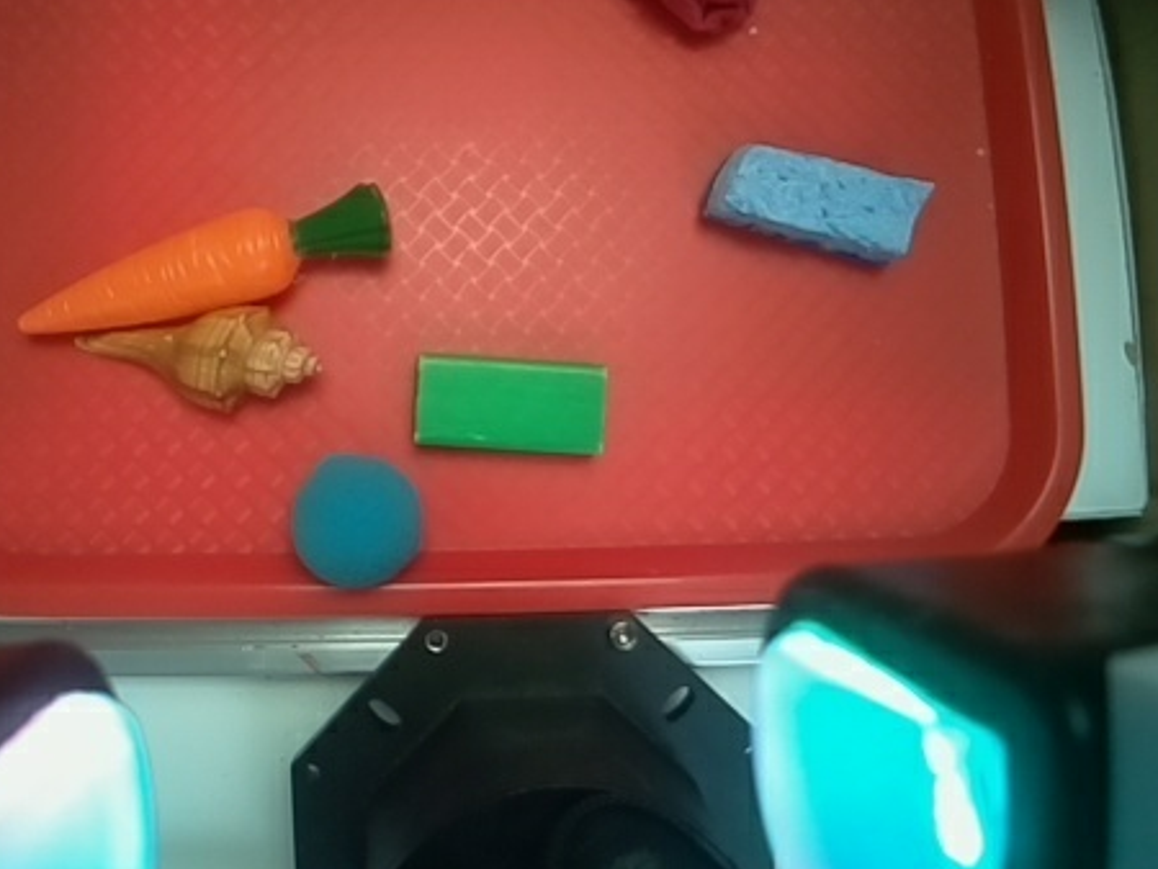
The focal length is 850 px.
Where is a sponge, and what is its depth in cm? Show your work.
Location: (847, 209)
Opposite edges: (715, 176), (915, 226)
Size in the image = √((915 - 715)² + (226 - 176)²) = 206 px
True size ≈ 6.9 cm
Depth = focal length × true size / size in the image = 850 × 6.9 / 206 = 28.5 cm
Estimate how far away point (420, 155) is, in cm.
29.2
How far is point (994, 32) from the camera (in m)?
0.291
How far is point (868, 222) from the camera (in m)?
0.274
